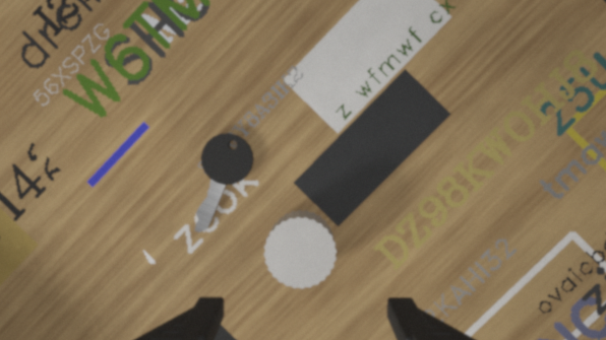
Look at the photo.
So how far away from us is the surface at (x=239, y=43) in this picture? Roughly is fine. Reply in plain English. -> Close to 192 mm.
Distance of the key at pixel (x=222, y=172) from the lens? Roughly is fine. Reply in plain English. -> 191 mm.
How far does the camera sit from the surface at (x=404, y=249)? Roughly is fine. Reply in plain English. -> The depth is 195 mm.
Tell me the distance between the key at pixel (x=222, y=172) and the surface at (x=240, y=92). Roughly is fine. Reply in plain English. -> 36 mm or so.
Can you tell how far the surface at (x=345, y=56) is from the camera? Roughly is fine. Reply in plain English. -> About 192 mm.
Give me the range from the camera to the surface at (x=240, y=92). Roughly is fine. Reply in plain English. -> It's 193 mm away.
Between the surface at (x=345, y=56) and the cap at pixel (x=300, y=250), how far is it? Roughly is fine. Reply in plain English. -> I'd say 86 mm.
